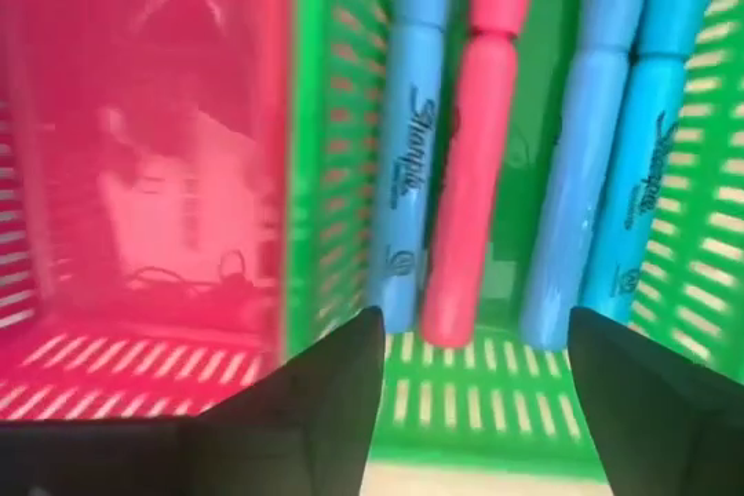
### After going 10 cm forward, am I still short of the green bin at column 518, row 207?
no

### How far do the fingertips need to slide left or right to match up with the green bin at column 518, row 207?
right 1.7 cm

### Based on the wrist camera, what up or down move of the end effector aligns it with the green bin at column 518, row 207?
up 1.7 cm

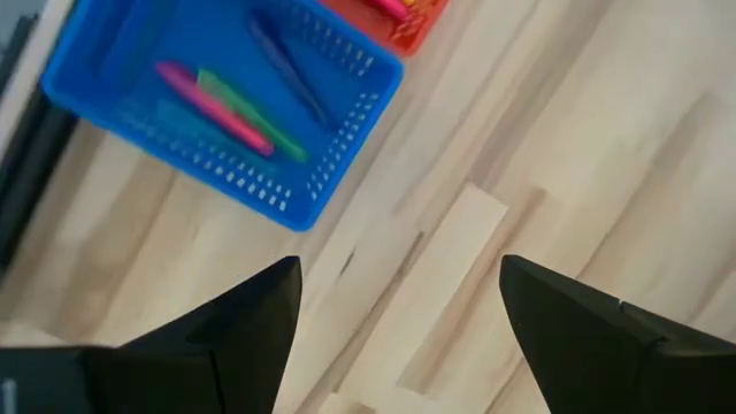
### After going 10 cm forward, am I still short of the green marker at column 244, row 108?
yes

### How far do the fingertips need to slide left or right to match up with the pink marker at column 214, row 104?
left 11.0 cm

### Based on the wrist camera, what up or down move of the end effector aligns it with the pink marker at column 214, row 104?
up 3.9 cm

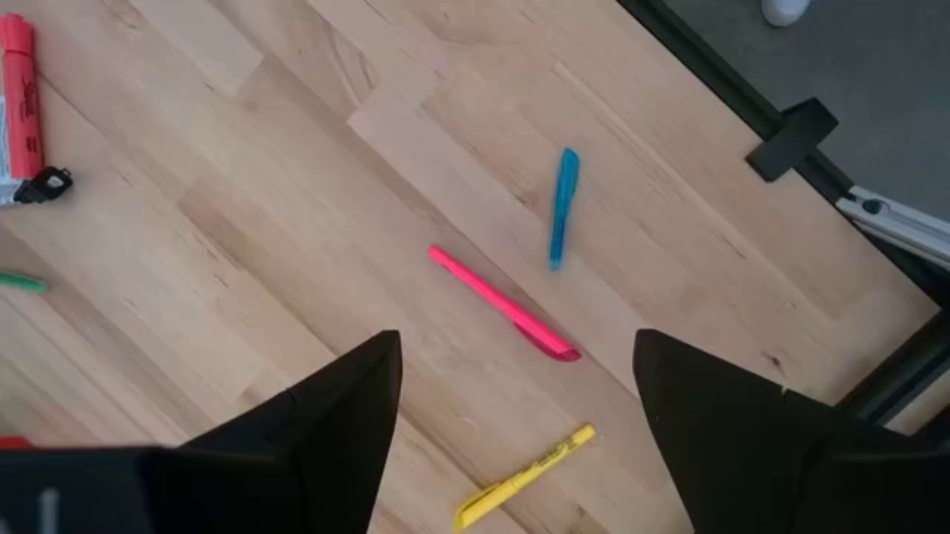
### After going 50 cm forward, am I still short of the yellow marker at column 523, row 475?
no

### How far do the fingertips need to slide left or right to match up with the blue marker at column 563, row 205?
right 5.1 cm

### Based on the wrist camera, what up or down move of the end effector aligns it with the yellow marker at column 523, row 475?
down 22.1 cm

